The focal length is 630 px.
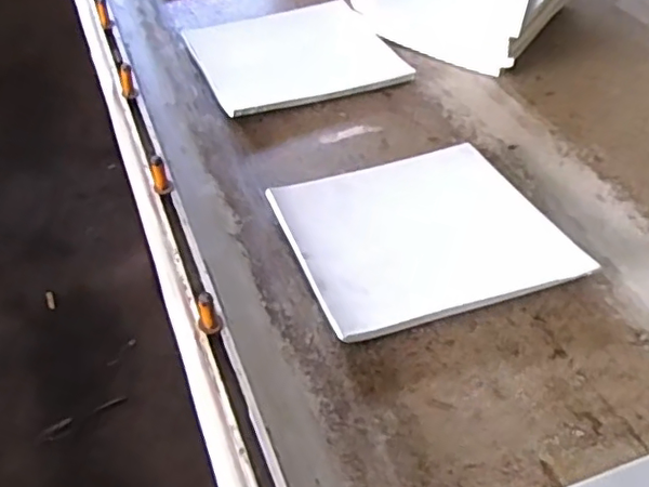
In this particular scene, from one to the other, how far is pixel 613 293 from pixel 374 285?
9.27 inches

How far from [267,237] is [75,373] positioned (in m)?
1.009

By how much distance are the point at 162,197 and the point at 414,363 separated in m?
0.306

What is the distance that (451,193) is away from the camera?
2.386 feet

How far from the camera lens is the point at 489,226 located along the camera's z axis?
69.7 cm

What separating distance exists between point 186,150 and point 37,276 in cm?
104.9

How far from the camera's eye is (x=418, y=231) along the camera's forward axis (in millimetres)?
683

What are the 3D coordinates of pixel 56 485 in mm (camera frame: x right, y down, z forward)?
(-580, 524, 1299)

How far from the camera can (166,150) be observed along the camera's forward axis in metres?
0.753

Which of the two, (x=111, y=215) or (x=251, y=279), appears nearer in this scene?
(x=251, y=279)

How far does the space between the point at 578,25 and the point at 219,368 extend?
0.802 meters

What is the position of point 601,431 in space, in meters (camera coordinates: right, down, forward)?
(0.224, 0.155, 0.568)

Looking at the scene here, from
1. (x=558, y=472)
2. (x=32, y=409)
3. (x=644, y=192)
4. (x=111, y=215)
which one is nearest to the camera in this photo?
(x=558, y=472)

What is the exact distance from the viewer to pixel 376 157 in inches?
30.65

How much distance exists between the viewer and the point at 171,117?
80.7 cm

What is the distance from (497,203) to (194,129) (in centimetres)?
37.6

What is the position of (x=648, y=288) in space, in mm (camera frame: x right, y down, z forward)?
(310, 43, 675)

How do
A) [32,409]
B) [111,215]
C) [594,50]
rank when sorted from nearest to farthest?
[594,50] → [32,409] → [111,215]

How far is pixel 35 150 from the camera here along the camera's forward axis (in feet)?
5.999

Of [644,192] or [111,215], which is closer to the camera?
[644,192]

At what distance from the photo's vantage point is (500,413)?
1.863 feet

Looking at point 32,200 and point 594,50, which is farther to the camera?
point 32,200

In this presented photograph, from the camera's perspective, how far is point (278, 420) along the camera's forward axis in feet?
1.792
